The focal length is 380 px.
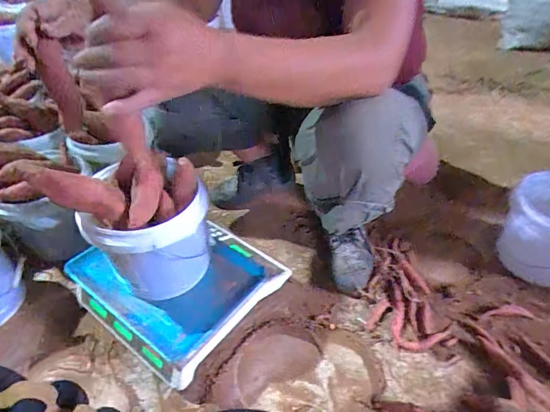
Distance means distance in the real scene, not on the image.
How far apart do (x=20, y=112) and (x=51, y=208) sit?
0.343 m

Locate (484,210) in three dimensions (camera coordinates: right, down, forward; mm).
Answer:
(575, 11, 1014)

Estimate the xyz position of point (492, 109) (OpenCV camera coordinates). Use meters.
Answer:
(0.798, -0.353, 1.350)

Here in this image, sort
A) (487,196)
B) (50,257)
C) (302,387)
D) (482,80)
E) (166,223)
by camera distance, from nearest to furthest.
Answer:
(166,223)
(302,387)
(50,257)
(487,196)
(482,80)

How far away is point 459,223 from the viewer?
99.6 centimetres

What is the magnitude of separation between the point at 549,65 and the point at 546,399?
1590 millimetres

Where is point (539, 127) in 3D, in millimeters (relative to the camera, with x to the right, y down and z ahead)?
(947, -281, 1310)

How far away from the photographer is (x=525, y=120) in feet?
4.397

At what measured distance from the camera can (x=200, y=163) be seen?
1142mm

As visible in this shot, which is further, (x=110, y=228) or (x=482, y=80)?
(x=482, y=80)

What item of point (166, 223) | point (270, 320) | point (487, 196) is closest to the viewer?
point (166, 223)

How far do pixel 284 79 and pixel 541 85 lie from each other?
1533 mm

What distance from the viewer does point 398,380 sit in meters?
0.691

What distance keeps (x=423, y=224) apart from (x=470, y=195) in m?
0.176

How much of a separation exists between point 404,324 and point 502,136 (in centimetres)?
84.1

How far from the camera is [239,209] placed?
1035 millimetres

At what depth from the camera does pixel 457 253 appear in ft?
3.177

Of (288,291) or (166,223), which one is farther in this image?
(288,291)

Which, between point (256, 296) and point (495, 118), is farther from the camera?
point (495, 118)

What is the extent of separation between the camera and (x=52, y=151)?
926mm

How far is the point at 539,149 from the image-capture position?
118.8 centimetres

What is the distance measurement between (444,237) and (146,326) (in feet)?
2.456

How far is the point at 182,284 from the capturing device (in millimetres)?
702
